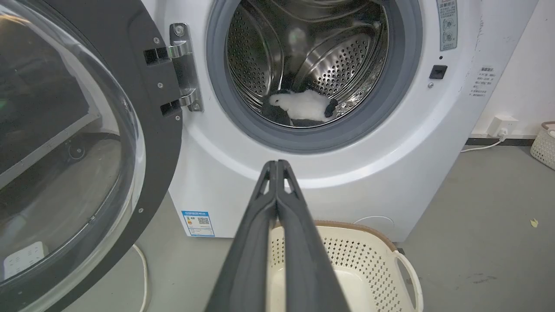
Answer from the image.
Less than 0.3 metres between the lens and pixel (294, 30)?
nope
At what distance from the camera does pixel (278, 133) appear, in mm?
About 453 millimetres.
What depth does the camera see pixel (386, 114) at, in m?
Close to 0.381 metres.
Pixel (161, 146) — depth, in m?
About 0.325 metres.
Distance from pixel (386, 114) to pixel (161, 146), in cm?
About 38.5 centimetres apart.
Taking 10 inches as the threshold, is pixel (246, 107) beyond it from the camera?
yep
